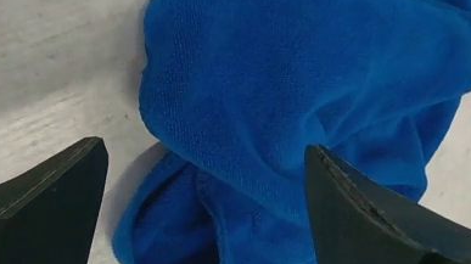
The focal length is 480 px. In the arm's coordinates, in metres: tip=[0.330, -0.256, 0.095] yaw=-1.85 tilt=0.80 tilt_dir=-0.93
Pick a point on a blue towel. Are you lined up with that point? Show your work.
Blue towel: at (279, 59)
Spot straight below the gripper: (134, 106)
Gap right in the image ≈ 0.061 m
Gap up in the image ≈ 0.016 m
Image right, in the arm's axes = (cos(yaw), sin(yaw)) = (cos(-1.85), sin(-1.85)) = (-0.276, -0.961)
Image up, in the arm's axes = (-sin(yaw), cos(yaw)) = (0.961, -0.276)
Move = gap right × image right + gap up × image up = 0.061 × (-0.276, -0.961) + 0.016 × (0.961, -0.276) = (-0.001, -0.063) m
Goal = tip + move = (0.330, -0.256) + (-0.001, -0.063) = (0.329, -0.319) m
Length of the move = √((-0.001)² + (-0.063)²) = 0.063 m
Lined up (within 0.02 m)? 0.063 ≥ 0.02, so no
